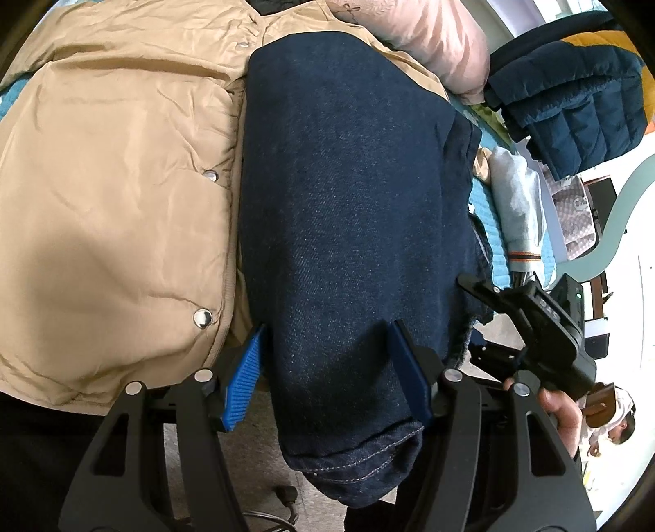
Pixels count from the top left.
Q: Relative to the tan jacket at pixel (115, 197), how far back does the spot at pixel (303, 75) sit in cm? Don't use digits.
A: three centimetres
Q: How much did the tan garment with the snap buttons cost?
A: The photo doesn't show a price, so I can't tell how much it cost.
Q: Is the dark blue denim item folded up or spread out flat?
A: The dark blue denim item is folded up.
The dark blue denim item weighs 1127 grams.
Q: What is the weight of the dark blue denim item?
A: The dark blue denim item weighs 1127 grams.
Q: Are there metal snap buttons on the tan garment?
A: Yes, the tan garment has metal snap buttons.
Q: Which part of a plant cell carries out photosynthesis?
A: Photosynthesis takes place in the chloroplasts.
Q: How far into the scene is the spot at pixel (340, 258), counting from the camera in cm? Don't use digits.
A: twelve centimetres
